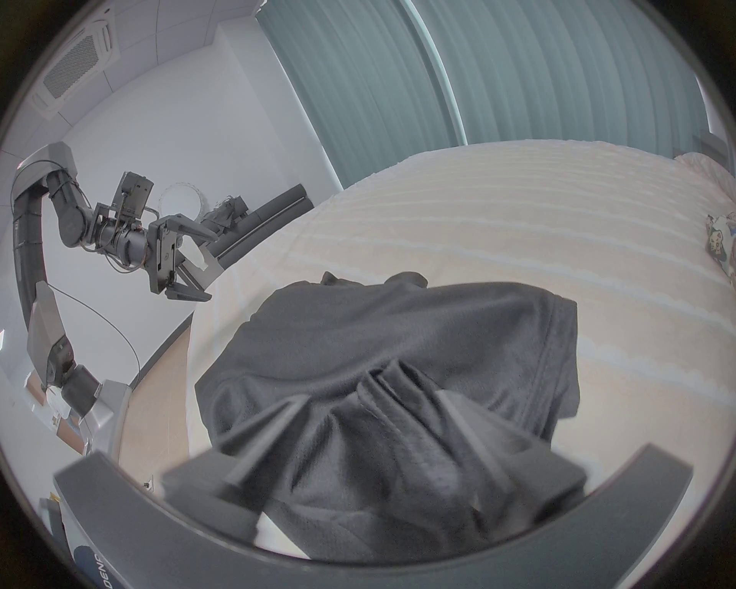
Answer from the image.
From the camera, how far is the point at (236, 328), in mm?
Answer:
291 millimetres.
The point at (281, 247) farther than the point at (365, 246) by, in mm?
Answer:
208 millimetres.
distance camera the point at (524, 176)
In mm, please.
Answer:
310 millimetres.
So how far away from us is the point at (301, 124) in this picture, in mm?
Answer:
1696 millimetres.
